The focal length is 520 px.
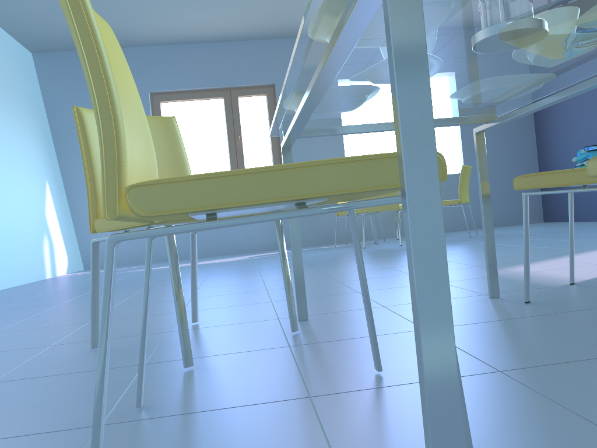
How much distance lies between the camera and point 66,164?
5888 millimetres

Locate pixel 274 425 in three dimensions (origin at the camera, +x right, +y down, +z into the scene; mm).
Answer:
(-36, 309, 793)

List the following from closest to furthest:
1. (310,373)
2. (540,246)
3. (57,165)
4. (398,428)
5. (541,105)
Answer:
(398,428) < (310,373) < (541,105) < (540,246) < (57,165)

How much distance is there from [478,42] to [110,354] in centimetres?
117

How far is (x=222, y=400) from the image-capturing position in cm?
93

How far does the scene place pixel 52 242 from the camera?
16.9 feet

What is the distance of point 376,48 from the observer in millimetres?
847

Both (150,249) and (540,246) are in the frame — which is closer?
(150,249)

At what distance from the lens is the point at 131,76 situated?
91 cm

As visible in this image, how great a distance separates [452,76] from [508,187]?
5.86 meters

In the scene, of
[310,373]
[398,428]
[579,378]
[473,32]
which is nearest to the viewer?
[398,428]

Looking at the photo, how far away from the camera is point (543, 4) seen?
73cm

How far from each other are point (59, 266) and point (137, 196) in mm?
5162

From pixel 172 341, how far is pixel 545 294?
117 cm

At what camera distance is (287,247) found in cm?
616

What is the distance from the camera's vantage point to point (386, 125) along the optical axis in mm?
1547

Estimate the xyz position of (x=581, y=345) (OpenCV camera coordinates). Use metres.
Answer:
(0.58, 0.25, 1.06)

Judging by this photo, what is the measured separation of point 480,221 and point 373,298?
16.2ft

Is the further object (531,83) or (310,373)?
(531,83)

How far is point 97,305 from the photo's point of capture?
4.80 ft

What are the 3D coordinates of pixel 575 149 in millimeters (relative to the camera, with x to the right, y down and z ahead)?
(3091, -831, 5778)

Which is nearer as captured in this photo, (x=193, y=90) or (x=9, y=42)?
(x=9, y=42)

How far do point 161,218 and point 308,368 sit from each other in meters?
0.53
